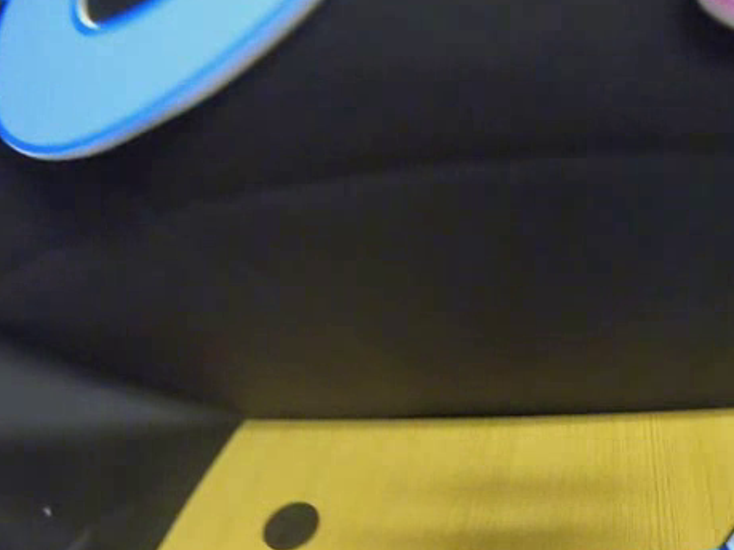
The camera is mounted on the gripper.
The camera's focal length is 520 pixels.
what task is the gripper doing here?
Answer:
Can't tell from this frame, since no clear action or handled object is visible.
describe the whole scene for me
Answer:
A large dark, smooth surface fills most of the view, with a glossy light blue piece at the top left and a bit of pink at the top right corner. Along the bottom is a yellow surface with a dark round spot on it, and the lower left is dark grey. The image is a bit blurry.
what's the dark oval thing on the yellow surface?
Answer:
a dark round spot, maybe a hole
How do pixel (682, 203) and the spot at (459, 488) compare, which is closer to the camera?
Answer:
pixel (682, 203)
